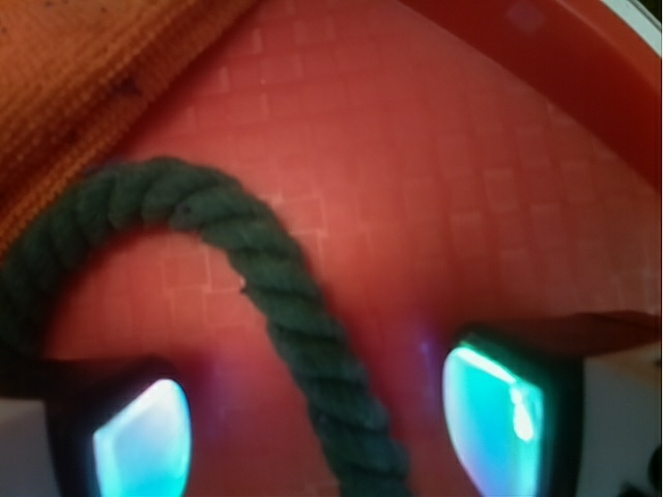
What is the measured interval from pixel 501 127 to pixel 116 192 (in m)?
0.080

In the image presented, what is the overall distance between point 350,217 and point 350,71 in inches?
1.27

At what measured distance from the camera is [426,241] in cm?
6.9

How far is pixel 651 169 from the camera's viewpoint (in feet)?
0.212

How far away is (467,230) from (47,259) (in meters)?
0.086

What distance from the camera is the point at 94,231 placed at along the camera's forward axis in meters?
0.069

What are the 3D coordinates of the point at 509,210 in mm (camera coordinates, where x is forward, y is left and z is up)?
(68, -39, 9)

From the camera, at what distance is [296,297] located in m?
0.065

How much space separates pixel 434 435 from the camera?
0.215ft

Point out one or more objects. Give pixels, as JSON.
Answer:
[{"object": "rope", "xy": [299, 330]}]

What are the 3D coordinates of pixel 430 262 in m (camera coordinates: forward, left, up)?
(0.068, -0.023, -0.002)

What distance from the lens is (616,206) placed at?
66 mm

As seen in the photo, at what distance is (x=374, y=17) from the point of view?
74 millimetres

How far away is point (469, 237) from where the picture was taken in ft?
0.223
